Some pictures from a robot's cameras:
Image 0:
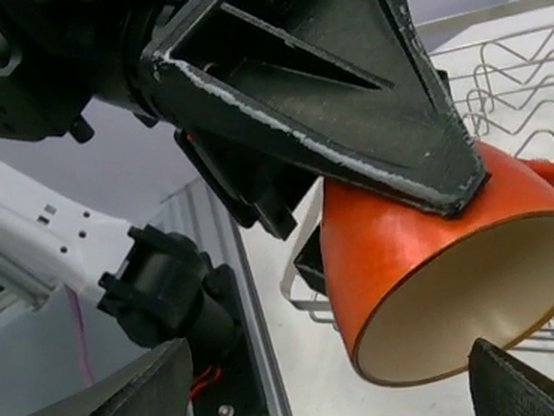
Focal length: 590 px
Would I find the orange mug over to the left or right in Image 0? Right
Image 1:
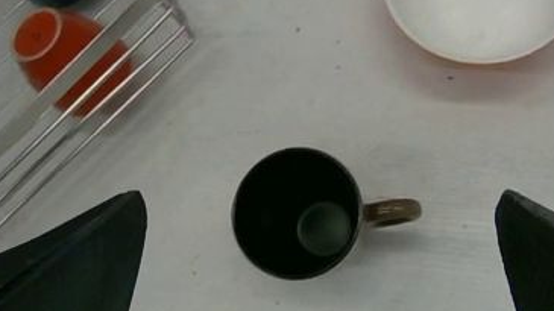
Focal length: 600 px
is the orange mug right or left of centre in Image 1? Left
